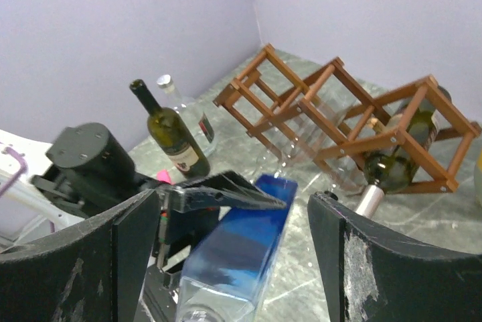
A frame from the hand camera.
Moving straight from the camera at a steady speed, which of the blue bottle at x=229, y=264 or the wine bottle at x=391, y=167 would be reached later?
Answer:
the wine bottle
To shift a digital zoom from framing the blue bottle at x=229, y=264 to framing the wine bottle at x=391, y=167, which horizontal direction must the view pan in the image, left or right?
Answer:
right
If a point cloud filter discards everything beyond a cutoff distance, which of the blue bottle at x=229, y=264 or the wine bottle at x=391, y=167 could survive while the other is cut?
Answer:
the blue bottle
If I drag the blue bottle at x=229, y=264 straight toward the wine bottle at x=391, y=167, which way does it move in the image, left or right?
Answer:
right
